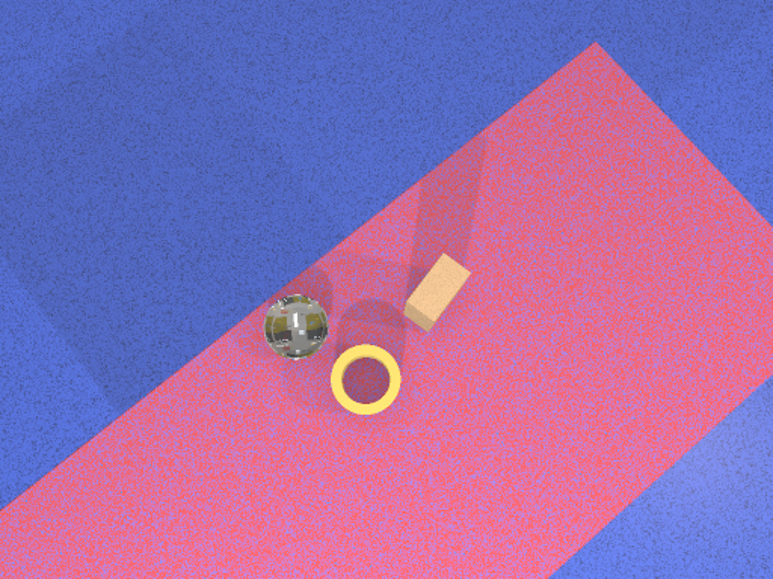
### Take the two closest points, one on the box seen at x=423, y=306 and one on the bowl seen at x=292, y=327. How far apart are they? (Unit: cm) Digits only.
12.2

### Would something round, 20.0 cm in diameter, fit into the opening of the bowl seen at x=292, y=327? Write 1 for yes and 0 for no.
0

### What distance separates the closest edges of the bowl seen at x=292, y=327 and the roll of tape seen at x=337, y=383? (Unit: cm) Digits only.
3.3

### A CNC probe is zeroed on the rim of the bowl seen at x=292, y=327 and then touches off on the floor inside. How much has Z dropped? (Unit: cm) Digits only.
2.8

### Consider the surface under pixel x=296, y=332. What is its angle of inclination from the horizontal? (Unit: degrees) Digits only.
0

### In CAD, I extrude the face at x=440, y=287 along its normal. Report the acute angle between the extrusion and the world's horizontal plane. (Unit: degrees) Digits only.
90

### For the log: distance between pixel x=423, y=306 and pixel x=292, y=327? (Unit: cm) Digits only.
24.2

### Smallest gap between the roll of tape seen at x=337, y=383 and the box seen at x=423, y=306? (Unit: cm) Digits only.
7.0

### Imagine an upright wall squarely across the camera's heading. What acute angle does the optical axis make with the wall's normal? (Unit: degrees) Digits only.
80

